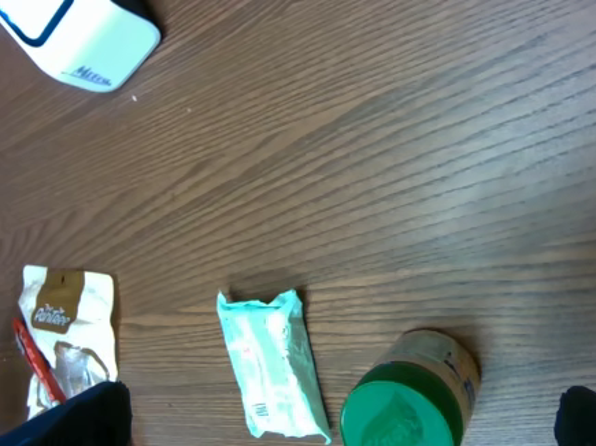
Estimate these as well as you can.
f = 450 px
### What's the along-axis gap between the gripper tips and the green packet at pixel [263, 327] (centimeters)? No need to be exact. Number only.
20

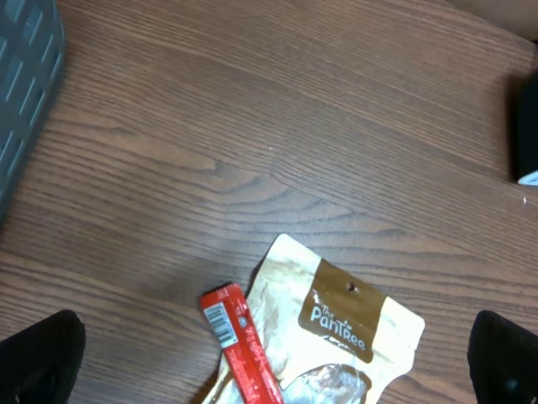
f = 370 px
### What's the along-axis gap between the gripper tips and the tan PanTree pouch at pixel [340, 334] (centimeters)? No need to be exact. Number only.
15

